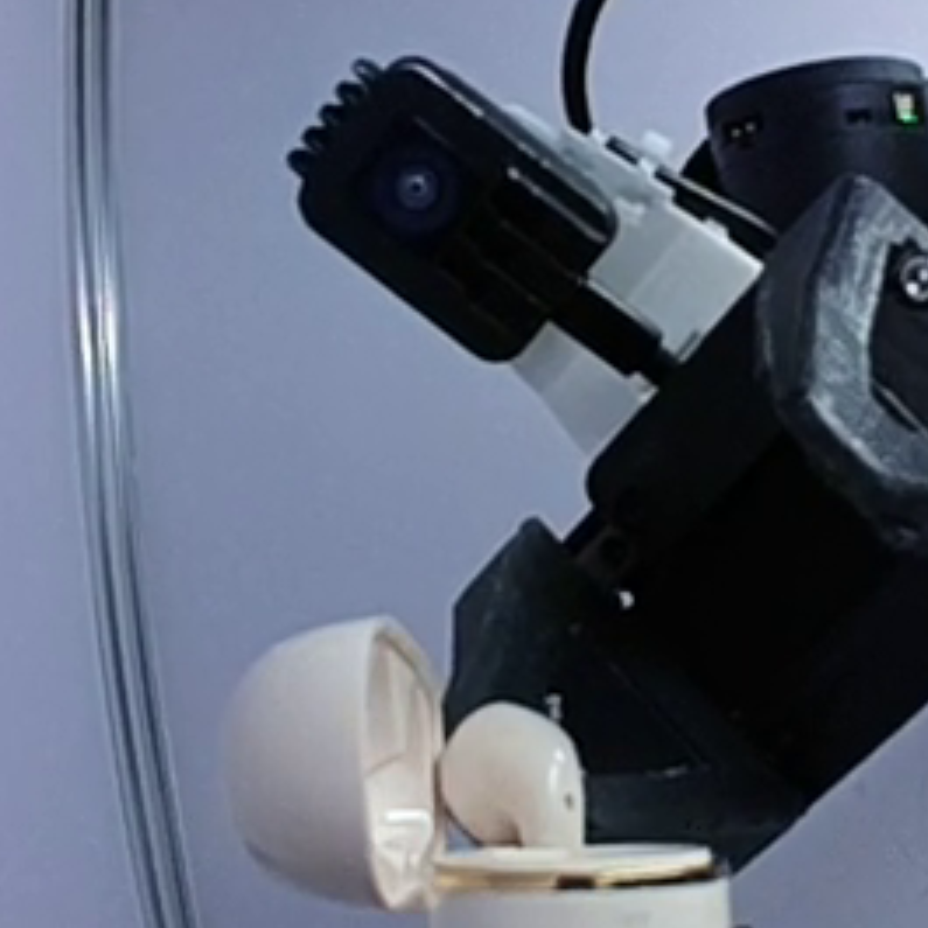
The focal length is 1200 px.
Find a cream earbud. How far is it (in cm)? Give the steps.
Pixel: (513, 793)
Endpoints: (439, 777), (579, 777)
Apparent size = 579 - 439 = 140 px
Actual size ≈ 1.2 cm
Depth = focal length × actual size / apparent size = 1200 × 1.2 / 140 = 10.3 cm
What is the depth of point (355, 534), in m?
0.830
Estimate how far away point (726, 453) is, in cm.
19.3
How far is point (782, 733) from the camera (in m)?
0.196
